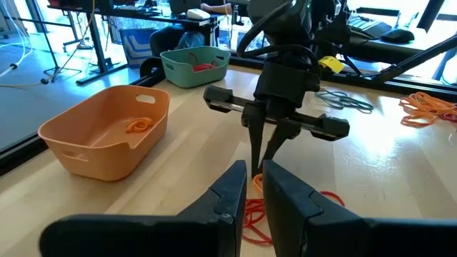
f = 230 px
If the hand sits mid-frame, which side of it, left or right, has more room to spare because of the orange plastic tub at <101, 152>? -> right
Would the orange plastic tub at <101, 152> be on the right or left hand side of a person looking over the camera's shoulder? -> left
